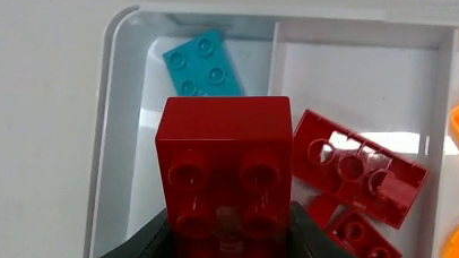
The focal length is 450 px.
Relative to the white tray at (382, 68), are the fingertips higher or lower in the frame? In the frame, the fingertips appear lower than the white tray at (382, 68).
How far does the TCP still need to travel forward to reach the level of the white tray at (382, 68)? 3.9 in or so.
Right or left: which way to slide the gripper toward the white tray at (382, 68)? It's right for the white tray at (382, 68).
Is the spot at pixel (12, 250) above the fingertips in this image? No.
